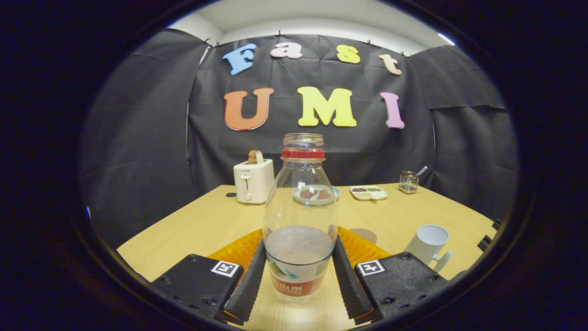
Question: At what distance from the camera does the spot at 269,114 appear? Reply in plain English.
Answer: The camera depth at the spot at 269,114 is 79.3 centimetres.

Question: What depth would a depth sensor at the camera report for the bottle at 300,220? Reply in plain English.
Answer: Seen from the camera, the bottle at 300,220 lies at a depth of 9.6 centimetres.

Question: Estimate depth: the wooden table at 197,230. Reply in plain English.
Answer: The wooden table at 197,230 has a depth from the camera of 31.9 centimetres.

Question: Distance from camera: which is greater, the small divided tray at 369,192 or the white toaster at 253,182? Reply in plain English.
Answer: Comparing the white toaster at 253,182 and the small divided tray at 369,192, the more distant object is the small divided tray.

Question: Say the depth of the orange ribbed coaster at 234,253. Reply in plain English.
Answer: Judging by eye, the orange ribbed coaster at 234,253 is 8.9 centimetres from the camera.

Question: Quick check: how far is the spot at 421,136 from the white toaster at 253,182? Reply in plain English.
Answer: The distance of the spot at 421,136 from the white toaster at 253,182 is about 116.1 centimetres.

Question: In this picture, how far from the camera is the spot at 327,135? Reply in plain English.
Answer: The camera depth at the spot at 327,135 is 81.4 centimetres.

